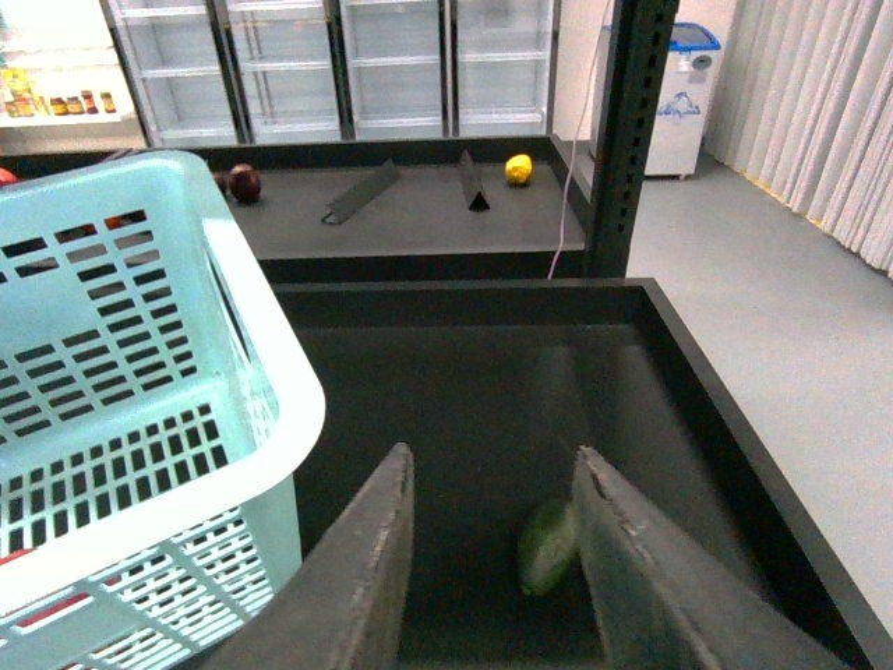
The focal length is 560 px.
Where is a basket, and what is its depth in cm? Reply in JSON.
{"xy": [141, 351], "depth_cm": 40.8}
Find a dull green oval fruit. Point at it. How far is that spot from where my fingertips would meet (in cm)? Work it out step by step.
Where the fingertips would meet: pixel (490, 466), depth: about 10.0 cm
Dull green oval fruit: pixel (547, 549), depth: about 48.9 cm
Ahead = object depth - fingertip depth = 48.9 - 10.0 = 38.9 cm
Right of the fingertips: about 8.1 cm
Down from the fingertips: about 16.1 cm
Straight-line distance = sqrt(ahead^2 + right^2 + down^2) = sqrt(38.9^2 + 8.1^2 + 16.1^2) = 42.9 cm
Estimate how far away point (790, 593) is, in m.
0.476
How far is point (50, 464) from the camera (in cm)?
40.5
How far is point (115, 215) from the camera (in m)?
0.361
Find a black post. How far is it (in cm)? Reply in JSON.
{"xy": [628, 140], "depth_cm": 75.1}
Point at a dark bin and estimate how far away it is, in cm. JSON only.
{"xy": [698, 378], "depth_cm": 65.5}
